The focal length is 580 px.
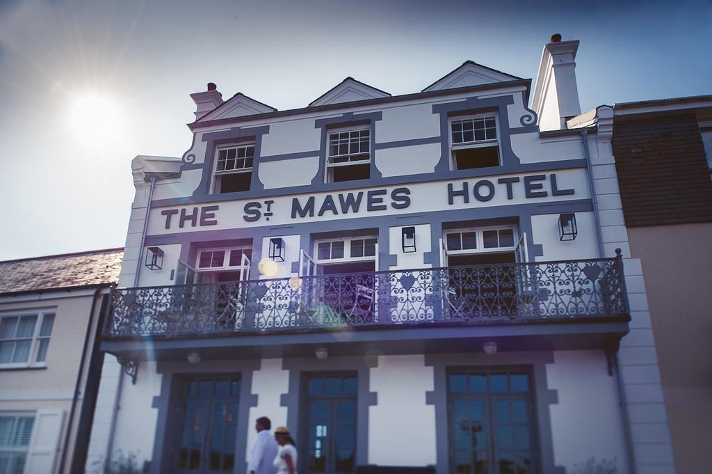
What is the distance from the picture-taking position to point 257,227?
474 inches

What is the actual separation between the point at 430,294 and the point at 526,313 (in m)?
1.62

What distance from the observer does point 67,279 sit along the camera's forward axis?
529 inches

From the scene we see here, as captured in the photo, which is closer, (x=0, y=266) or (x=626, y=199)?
(x=626, y=199)

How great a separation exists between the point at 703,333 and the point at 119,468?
1026 cm

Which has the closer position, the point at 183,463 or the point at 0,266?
the point at 183,463

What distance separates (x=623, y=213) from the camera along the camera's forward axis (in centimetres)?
1054

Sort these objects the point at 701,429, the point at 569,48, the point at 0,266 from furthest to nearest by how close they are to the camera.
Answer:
1. the point at 0,266
2. the point at 569,48
3. the point at 701,429

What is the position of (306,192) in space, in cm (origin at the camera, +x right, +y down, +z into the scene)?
(-102, -93, 1209)

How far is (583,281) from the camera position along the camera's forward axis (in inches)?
371

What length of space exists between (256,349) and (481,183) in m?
5.30

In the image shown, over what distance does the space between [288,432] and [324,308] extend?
2.53 m

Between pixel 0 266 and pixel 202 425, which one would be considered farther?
pixel 0 266

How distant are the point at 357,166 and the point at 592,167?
4749 millimetres

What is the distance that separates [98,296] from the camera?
12.4 m

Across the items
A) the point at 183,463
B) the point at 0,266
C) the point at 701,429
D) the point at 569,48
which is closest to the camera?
the point at 701,429

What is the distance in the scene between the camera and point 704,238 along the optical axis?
10195 millimetres

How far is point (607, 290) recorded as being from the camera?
9.21m

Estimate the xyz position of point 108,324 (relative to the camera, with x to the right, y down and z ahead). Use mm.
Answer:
(-4604, 1627, 10773)

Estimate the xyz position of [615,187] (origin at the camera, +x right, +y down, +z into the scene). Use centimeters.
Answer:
(481, -91, 1074)

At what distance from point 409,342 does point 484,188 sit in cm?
355

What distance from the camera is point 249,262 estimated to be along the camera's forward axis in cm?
1167

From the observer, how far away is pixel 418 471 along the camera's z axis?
9.05 m
